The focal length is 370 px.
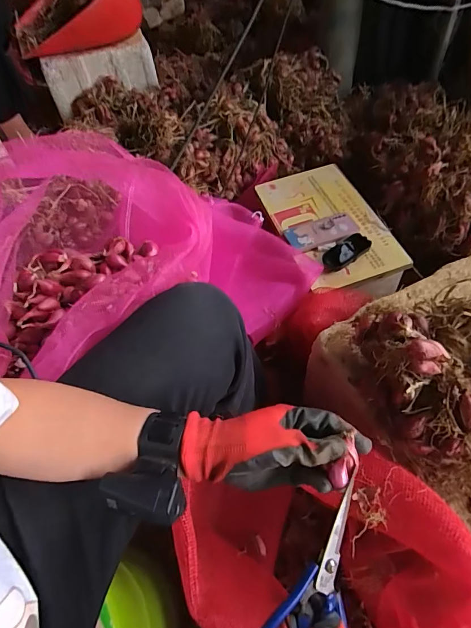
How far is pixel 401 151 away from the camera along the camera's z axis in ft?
3.32

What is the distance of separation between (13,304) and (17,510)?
0.998 ft

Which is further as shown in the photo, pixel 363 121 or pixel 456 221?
pixel 363 121

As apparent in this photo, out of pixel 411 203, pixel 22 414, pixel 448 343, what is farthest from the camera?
pixel 411 203

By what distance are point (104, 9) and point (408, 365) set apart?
153.2 centimetres

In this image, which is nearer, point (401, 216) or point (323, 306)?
point (323, 306)

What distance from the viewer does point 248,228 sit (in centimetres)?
83.4

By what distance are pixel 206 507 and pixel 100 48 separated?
62.39 inches

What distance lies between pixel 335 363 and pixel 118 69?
4.903 ft

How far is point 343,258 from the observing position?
0.84m

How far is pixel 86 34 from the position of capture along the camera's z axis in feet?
4.51

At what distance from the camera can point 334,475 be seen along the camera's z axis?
1.038 feet

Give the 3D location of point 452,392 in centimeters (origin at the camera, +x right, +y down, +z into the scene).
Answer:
(24.7, 9.1, 40.9)

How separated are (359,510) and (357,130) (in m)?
1.22

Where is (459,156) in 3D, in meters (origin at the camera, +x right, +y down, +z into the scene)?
(0.533, -0.368, 0.903)

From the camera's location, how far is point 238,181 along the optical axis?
112.0 cm

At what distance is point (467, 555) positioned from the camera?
1.063 feet

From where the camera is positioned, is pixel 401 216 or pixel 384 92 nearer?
pixel 401 216

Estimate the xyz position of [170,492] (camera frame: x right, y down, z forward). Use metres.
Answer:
(-0.051, 0.143, 0.287)

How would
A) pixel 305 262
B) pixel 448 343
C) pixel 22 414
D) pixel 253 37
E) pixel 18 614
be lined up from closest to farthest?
pixel 18 614
pixel 22 414
pixel 448 343
pixel 305 262
pixel 253 37

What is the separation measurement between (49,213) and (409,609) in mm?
1056

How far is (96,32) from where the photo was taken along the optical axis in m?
1.39

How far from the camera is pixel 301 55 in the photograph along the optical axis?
137.3 centimetres
